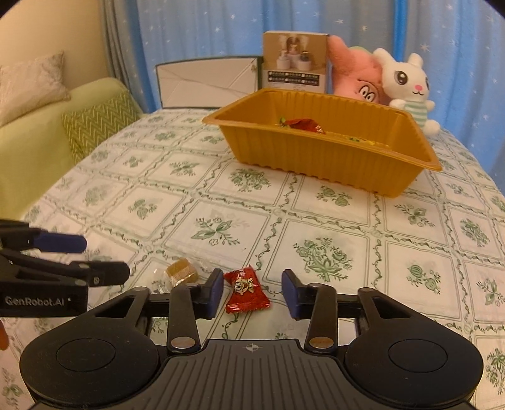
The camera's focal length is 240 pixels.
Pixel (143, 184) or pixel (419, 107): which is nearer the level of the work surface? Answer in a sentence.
It's pixel (143, 184).

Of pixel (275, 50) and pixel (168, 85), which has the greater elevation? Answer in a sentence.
It's pixel (275, 50).

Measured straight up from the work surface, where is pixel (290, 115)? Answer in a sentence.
It's 1.9 centimeters up.

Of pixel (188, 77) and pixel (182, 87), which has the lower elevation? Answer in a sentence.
Pixel (182, 87) is lower.

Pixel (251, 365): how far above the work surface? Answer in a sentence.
It's 10.3 centimeters up.

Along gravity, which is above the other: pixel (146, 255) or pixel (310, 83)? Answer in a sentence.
It's pixel (310, 83).

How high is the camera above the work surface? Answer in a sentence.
The camera is at 16.2 centimeters.

